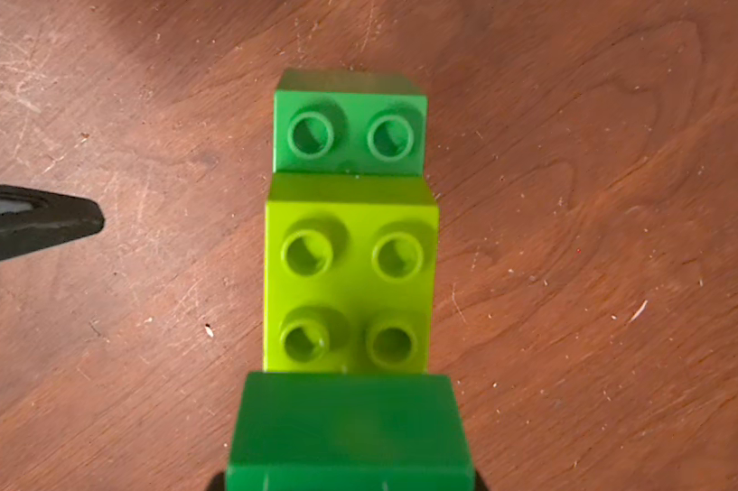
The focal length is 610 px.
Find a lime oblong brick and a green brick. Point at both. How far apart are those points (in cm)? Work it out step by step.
Lime oblong brick: at (351, 229), depth ≈ 10.4 cm
Green brick: at (351, 470), depth ≈ 8.1 cm
Gap across the image ≈ 2.8 cm
Depth gap = 10.4 - 8.1 = 2.3 cm
Distance = √(gap across the image² + depth gap²) = √(2.8² + 2.3²) = 3.6 cm
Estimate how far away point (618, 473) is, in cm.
31.6
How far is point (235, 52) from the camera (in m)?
0.252
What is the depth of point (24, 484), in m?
0.298
